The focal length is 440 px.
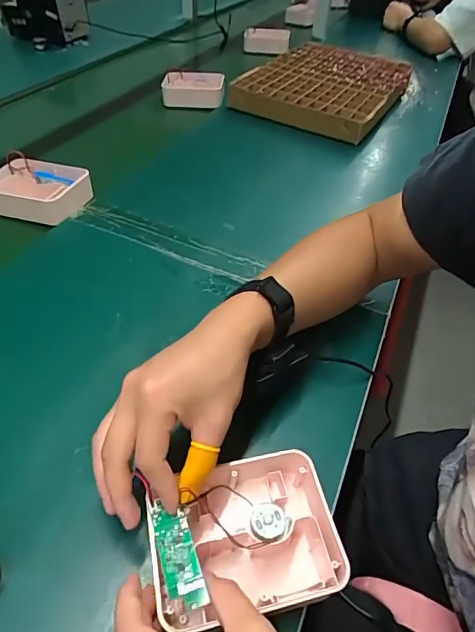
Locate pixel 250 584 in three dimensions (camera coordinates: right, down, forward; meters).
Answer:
(0.009, 0.191, 0.310)

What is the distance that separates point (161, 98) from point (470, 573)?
0.926 m

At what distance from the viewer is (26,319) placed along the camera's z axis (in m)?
0.468

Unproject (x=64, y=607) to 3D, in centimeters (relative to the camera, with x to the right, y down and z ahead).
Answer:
(-11.9, 20.2, 30.2)

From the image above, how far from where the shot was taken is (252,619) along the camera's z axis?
0.252 metres

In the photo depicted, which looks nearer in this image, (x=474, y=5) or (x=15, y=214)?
(x=15, y=214)

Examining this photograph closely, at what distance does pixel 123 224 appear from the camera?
1.948 feet

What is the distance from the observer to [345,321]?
49.5 centimetres

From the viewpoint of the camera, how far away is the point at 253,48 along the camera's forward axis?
3.930 feet

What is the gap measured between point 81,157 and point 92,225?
0.338 meters

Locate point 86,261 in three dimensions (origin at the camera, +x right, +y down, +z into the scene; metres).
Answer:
(-0.184, -0.066, 0.534)

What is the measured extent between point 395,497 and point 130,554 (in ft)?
0.896

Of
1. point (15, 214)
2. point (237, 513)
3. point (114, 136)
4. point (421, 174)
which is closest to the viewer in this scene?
point (237, 513)

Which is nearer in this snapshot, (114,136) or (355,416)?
(355,416)

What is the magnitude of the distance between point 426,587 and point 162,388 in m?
0.318

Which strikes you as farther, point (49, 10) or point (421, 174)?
point (49, 10)

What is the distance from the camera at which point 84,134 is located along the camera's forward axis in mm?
826

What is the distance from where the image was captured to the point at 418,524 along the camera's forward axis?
42.7 cm

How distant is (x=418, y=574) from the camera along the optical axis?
405mm

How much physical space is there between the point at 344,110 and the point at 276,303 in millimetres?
616

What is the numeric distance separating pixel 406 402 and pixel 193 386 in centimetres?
119.2

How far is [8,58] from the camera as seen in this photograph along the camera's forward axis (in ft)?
3.669

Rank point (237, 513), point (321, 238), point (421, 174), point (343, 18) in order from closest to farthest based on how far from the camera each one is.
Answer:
1. point (237, 513)
2. point (421, 174)
3. point (321, 238)
4. point (343, 18)
